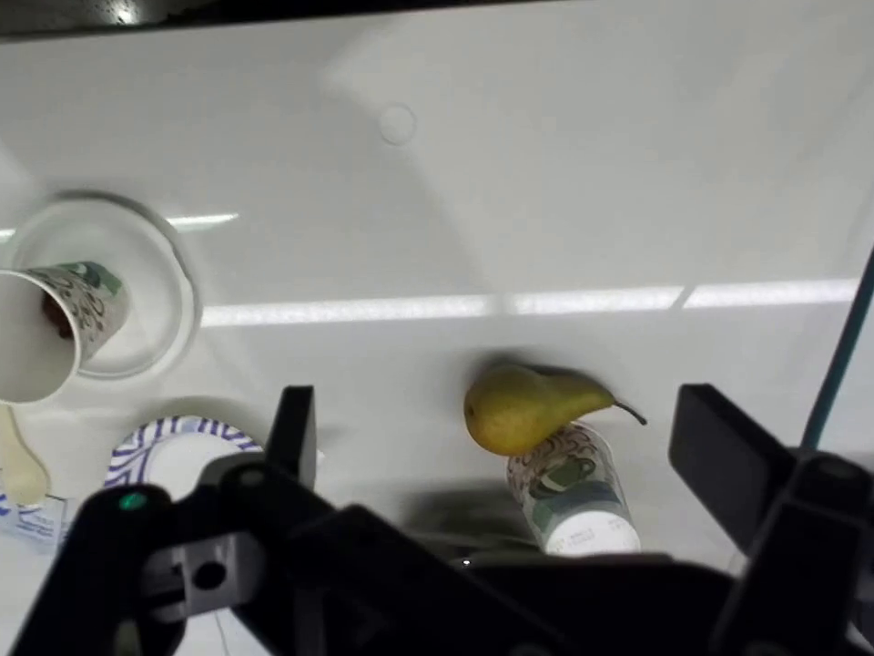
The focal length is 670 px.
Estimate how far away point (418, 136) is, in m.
0.476
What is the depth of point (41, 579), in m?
0.606
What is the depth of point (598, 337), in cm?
51.3
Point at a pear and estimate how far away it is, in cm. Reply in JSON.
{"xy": [523, 402], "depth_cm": 46.8}
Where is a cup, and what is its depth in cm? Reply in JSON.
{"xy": [563, 476], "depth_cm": 46.5}
